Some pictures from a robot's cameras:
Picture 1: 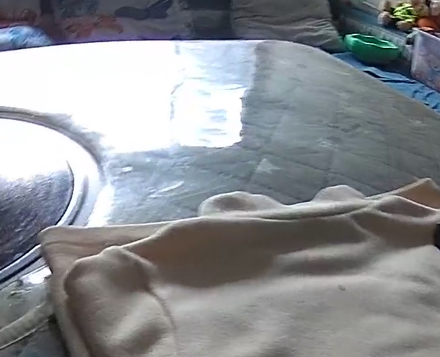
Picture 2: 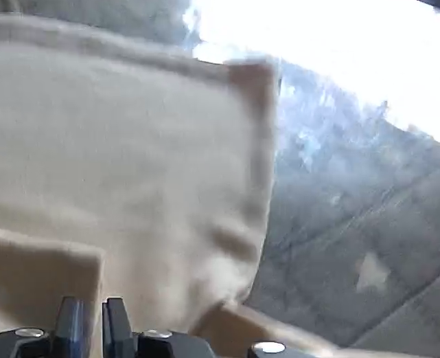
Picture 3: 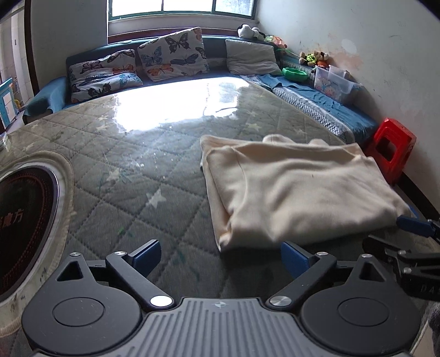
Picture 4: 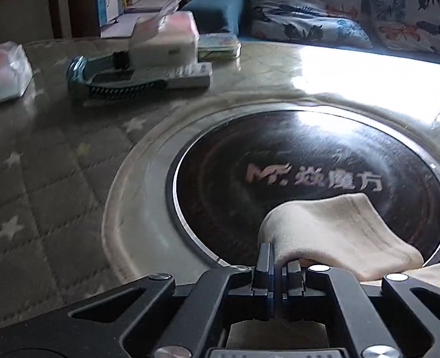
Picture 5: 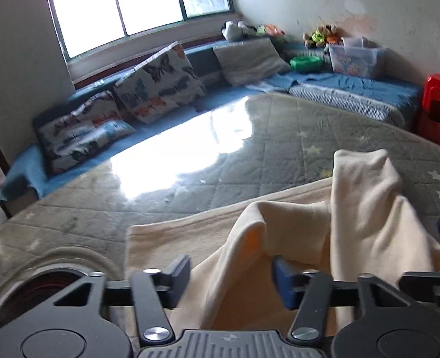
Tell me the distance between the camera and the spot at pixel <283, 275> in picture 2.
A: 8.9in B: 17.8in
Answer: A
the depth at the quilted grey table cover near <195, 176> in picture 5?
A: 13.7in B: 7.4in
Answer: A
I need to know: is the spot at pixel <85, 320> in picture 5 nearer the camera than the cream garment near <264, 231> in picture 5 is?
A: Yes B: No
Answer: A
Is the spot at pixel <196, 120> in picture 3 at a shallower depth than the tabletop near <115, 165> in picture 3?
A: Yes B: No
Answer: B
